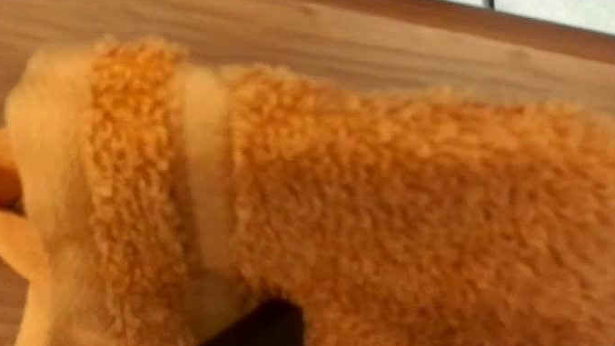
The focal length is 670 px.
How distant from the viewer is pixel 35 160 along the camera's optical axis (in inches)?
5.05

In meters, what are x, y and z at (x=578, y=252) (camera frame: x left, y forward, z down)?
(-0.052, 0.127, 0.015)

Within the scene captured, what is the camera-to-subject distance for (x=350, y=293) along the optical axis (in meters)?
0.135

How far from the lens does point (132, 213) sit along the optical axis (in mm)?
127

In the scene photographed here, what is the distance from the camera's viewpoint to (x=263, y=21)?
0.153 m

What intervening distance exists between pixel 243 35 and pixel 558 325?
9.2cm

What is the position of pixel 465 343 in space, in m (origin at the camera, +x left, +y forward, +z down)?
(-0.033, 0.137, 0.036)

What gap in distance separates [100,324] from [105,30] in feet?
0.213

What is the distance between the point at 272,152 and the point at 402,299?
4.1 centimetres

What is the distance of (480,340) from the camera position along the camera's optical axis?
13.6cm

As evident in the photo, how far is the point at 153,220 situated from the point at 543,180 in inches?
2.90

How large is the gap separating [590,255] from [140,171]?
0.287 ft

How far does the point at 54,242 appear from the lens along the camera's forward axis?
0.436 feet

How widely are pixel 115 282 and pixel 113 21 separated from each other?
0.059 m

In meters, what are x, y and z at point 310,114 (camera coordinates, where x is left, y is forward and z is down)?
(-0.001, 0.123, -0.011)

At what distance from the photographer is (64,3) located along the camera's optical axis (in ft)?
0.494

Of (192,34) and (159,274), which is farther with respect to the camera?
(192,34)

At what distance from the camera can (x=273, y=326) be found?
125mm

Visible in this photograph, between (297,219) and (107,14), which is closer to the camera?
(297,219)

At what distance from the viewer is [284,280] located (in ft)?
0.442
